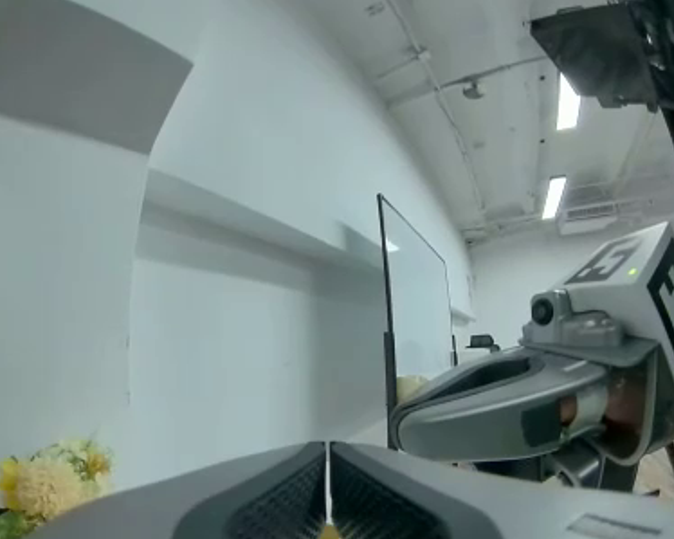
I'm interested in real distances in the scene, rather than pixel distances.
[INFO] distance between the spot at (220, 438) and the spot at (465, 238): 4.11 metres
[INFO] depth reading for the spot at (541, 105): 1.90 metres
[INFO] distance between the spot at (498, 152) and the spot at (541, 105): 0.63 metres
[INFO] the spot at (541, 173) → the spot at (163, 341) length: 3.74 metres
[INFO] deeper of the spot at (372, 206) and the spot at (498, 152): The spot at (498, 152)
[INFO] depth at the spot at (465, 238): 3.93 metres
